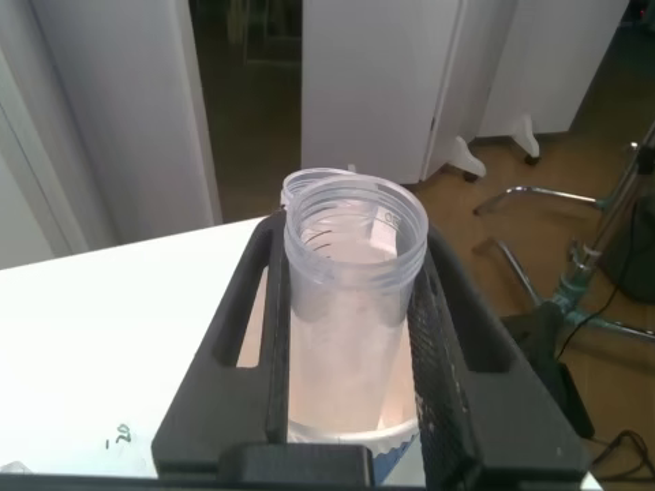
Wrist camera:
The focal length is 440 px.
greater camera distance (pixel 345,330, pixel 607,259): pixel 607,259
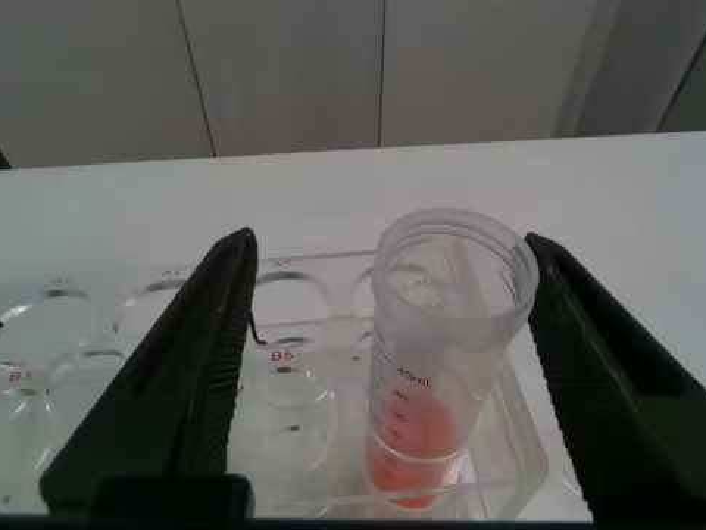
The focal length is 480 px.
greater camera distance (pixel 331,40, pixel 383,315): pixel 331,40
